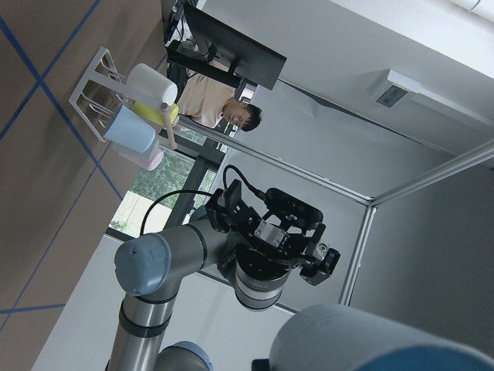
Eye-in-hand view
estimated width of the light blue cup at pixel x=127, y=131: 81mm
